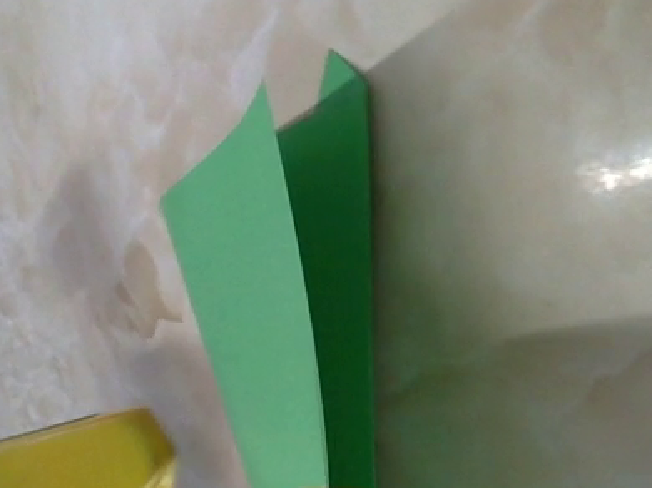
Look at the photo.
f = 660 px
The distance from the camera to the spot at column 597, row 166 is 7.4 centimeters.
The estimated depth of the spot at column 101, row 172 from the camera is 19.3 centimeters.
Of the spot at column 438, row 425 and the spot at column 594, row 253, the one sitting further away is the spot at column 438, row 425.
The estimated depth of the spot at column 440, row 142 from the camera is 9.1 centimeters.
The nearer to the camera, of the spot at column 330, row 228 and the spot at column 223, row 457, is the spot at column 330, row 228.
